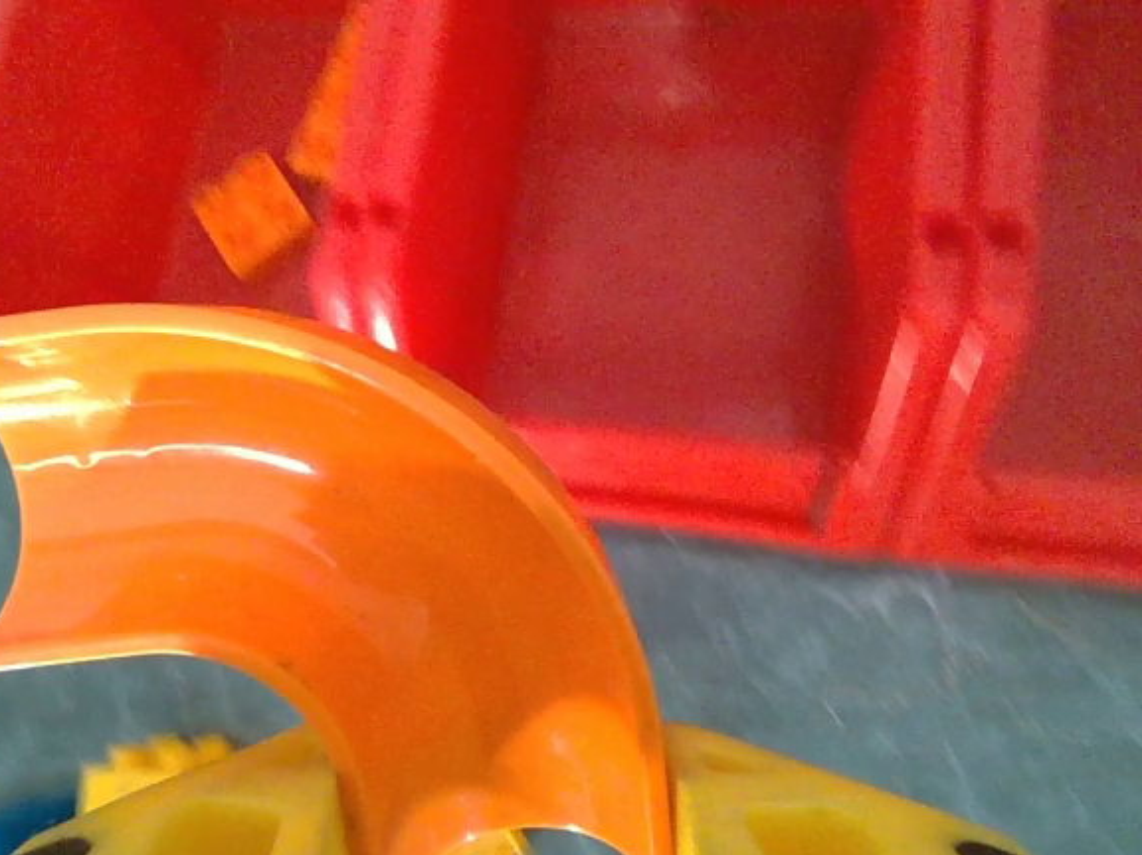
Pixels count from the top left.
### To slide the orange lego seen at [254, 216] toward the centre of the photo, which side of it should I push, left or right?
Left

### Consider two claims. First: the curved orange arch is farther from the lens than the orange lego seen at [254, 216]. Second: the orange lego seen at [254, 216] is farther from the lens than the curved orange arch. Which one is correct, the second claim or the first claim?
The second claim

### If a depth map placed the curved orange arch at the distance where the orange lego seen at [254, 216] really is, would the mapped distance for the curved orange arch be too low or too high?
Too high

